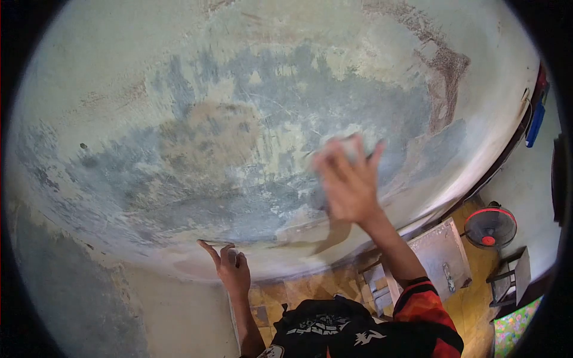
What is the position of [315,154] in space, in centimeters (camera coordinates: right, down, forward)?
(3.8, -3.4, 23.6)

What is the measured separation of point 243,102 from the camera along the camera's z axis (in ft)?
0.514

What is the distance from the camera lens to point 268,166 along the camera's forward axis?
0.791 feet

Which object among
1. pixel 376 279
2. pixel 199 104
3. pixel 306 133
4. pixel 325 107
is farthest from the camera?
pixel 376 279

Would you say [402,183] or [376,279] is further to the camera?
[376,279]

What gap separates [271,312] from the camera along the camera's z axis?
123.8 cm

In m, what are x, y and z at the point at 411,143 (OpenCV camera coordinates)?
(0.220, -0.064, 0.265)

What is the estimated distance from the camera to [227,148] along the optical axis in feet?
0.649

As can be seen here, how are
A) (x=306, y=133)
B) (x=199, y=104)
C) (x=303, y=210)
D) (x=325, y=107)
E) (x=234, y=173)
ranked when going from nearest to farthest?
1. (x=199, y=104)
2. (x=325, y=107)
3. (x=306, y=133)
4. (x=234, y=173)
5. (x=303, y=210)

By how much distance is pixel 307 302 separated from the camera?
1069mm

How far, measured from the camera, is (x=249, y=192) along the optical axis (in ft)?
0.925

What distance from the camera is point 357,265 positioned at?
1372 mm

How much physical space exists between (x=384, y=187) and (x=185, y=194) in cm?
40.3

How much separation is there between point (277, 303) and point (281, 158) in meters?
1.484

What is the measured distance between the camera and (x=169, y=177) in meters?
0.212

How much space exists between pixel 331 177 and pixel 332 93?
0.395ft

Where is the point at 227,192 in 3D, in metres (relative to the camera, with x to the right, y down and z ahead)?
(-0.090, 0.019, 0.269)

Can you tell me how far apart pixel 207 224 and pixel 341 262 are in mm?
1365

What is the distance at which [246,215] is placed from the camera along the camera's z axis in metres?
0.343

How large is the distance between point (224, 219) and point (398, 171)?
1.217ft

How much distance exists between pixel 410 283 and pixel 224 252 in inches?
18.57

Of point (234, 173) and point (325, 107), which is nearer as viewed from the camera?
point (325, 107)
